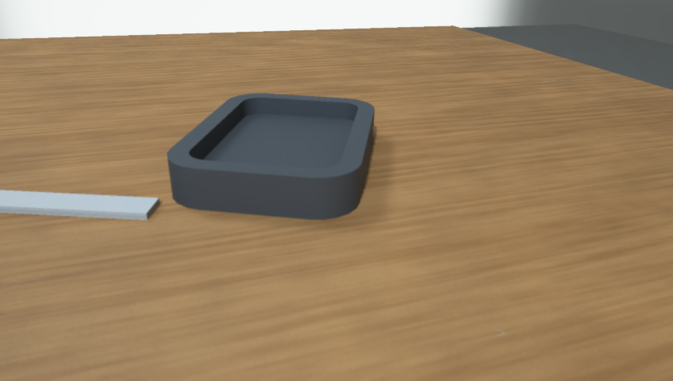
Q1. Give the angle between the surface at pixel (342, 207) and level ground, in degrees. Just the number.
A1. 90

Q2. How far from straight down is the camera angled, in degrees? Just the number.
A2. 64

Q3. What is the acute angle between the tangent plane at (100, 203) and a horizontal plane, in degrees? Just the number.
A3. 0

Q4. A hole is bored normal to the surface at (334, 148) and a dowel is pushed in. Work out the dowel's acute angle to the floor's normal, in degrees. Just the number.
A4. 0

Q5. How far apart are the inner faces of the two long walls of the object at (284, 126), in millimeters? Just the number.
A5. 66

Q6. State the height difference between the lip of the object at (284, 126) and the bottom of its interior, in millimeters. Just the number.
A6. 10

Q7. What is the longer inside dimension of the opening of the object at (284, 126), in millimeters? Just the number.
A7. 95

